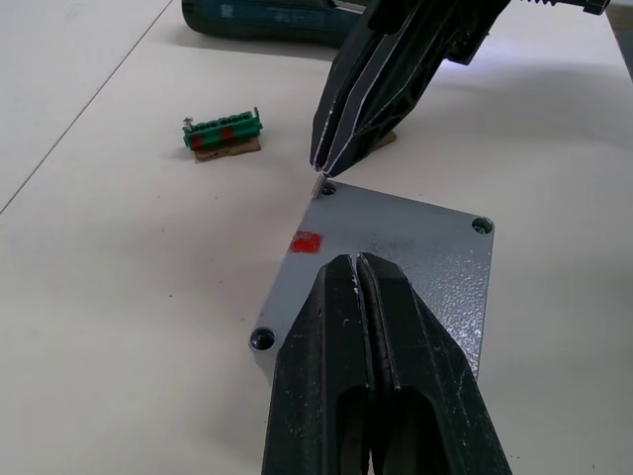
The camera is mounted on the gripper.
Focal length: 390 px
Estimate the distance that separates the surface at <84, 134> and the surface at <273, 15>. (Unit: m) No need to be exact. Close to 0.16 m.
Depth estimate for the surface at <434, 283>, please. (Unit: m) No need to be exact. I'd estimate 0.13 m.
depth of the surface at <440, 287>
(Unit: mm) Its depth is about 129 mm.
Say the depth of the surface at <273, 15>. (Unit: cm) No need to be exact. It's roughly 28 cm from the lens.
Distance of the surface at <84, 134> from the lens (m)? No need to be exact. The depth is 0.25 m.
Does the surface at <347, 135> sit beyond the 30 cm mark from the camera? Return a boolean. False
